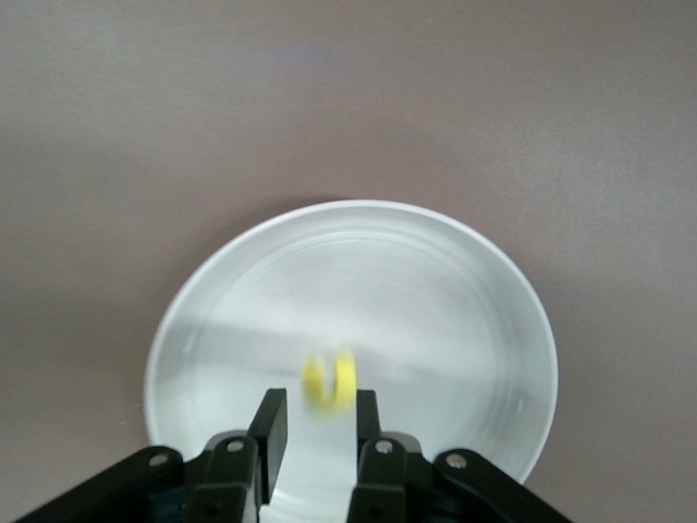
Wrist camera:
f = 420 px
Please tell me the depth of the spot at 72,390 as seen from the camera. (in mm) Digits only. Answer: 215
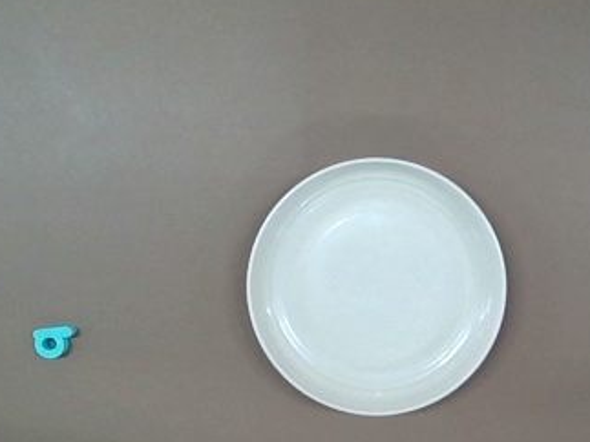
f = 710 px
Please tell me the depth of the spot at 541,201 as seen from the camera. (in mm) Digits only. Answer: 541
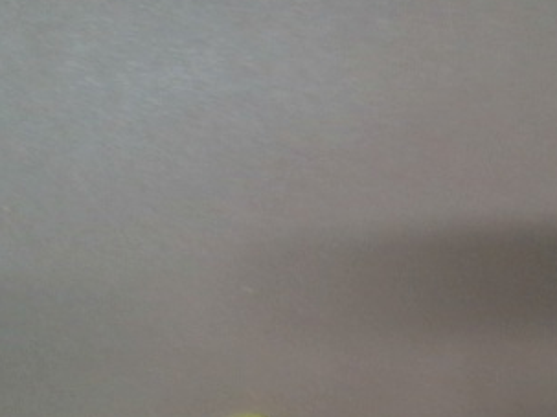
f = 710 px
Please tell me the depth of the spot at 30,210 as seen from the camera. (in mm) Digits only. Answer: 219
